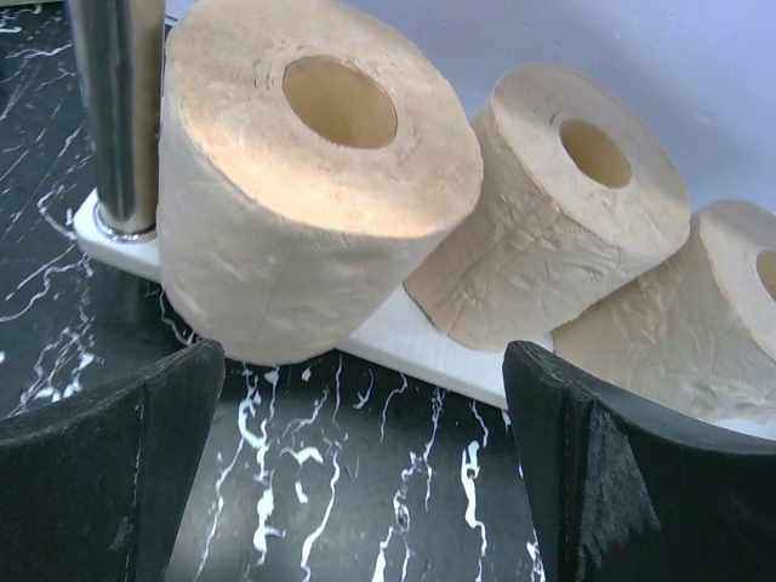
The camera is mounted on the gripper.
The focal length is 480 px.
Operator: For my lab report, what is the width of the tan roll seen at x=583, y=206 (centimetres)? Roughly is fine.
Robot: 10
Operator: Longest side of the tan roll seen at x=583, y=206 — how long (centimetres)? Roughly is fine.
Robot: 15
Operator: From this vantage point, how far off is the tan roll seen at x=583, y=206 (centimetres)? Roughly is fine.
Robot: 19
